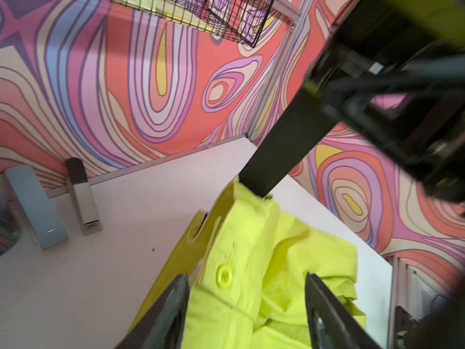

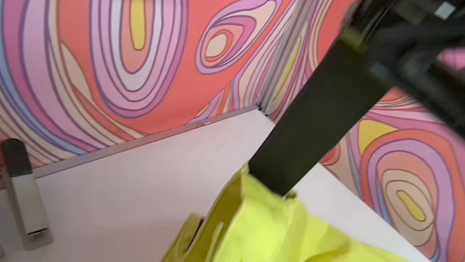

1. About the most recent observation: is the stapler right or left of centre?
left
